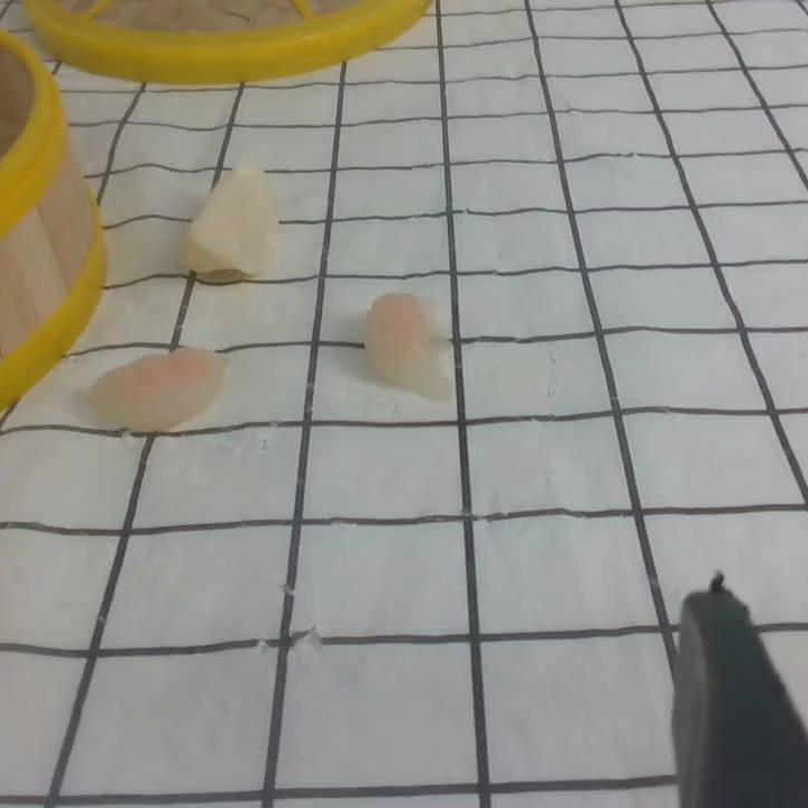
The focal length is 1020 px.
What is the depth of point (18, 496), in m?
0.30
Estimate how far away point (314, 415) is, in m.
0.32
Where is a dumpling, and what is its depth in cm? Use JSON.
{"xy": [404, 343], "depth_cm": 33.5}
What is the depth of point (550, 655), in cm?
25.4
